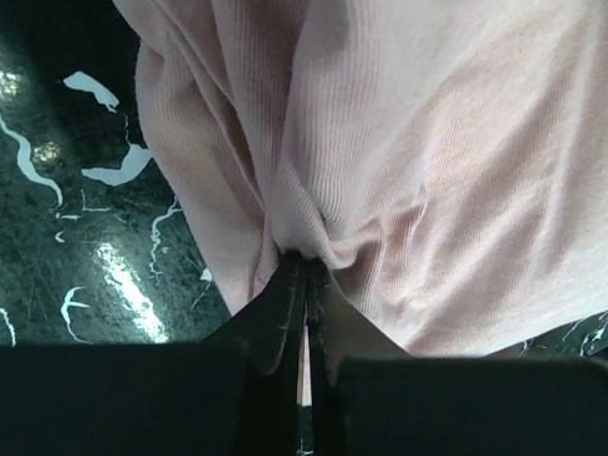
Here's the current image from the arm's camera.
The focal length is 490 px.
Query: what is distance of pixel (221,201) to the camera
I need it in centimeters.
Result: 12.2
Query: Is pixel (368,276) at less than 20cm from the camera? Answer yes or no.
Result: Yes.
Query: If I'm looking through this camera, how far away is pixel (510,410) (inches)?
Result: 1.3
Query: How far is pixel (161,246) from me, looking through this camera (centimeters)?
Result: 13.5
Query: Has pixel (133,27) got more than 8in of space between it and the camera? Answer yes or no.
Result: No.
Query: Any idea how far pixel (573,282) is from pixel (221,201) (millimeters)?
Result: 118
